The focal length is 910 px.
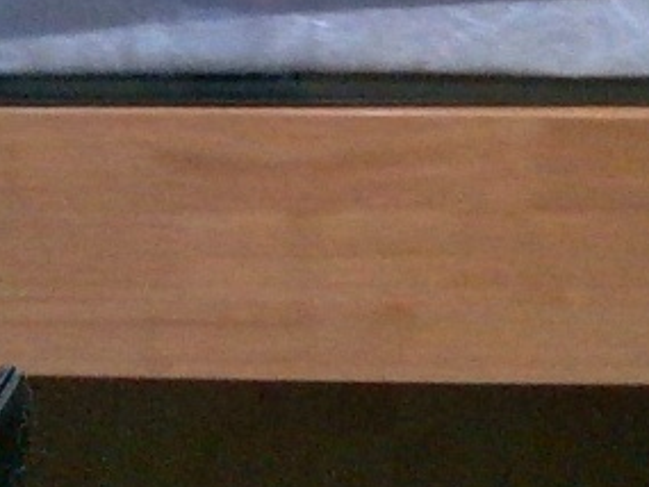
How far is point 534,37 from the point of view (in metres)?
0.399

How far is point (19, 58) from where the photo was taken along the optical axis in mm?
406

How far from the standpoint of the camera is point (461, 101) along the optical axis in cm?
41.3

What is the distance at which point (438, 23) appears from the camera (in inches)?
15.62

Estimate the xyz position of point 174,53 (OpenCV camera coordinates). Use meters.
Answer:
(-0.068, -0.086, 0.405)

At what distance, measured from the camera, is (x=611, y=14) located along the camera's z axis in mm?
393

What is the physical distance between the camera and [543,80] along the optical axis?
0.410 metres

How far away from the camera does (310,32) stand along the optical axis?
15.72 inches

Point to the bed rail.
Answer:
(319, 237)

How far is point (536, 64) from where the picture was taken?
0.406m
